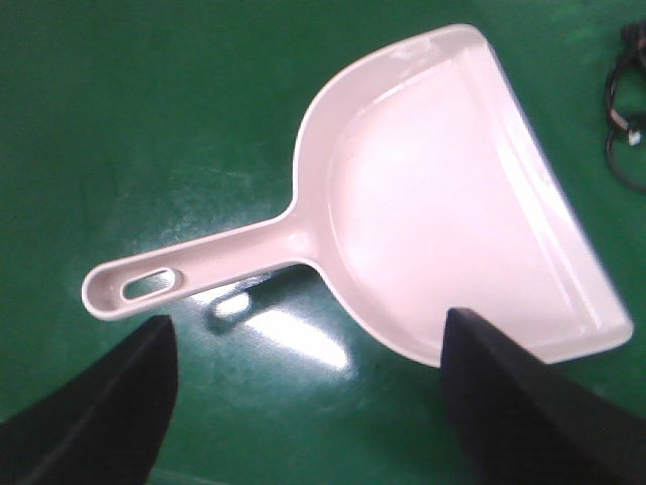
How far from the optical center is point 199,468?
0.332 m

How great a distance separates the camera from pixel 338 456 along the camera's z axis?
0.321m

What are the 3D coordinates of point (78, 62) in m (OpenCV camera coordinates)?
(-0.201, -0.137, 0.436)

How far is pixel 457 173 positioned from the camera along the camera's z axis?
1.153 feet

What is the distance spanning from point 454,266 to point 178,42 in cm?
29.1

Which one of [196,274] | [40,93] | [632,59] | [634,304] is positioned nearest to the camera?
[196,274]

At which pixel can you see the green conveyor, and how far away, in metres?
(121, 101), 0.419 metres

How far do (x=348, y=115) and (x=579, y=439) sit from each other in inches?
12.13

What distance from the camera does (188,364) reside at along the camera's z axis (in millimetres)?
351

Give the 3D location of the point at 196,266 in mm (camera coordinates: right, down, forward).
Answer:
(-66, 27, 288)

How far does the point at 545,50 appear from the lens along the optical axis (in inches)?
14.43

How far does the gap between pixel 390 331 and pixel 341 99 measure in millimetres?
157

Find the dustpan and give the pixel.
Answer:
[454, 192]

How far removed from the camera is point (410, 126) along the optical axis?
365 mm

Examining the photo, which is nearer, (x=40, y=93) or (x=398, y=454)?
(x=398, y=454)

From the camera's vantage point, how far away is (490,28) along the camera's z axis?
0.378m

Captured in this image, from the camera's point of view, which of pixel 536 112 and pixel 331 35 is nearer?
pixel 536 112

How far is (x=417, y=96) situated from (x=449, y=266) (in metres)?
0.127

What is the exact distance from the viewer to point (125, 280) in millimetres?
286
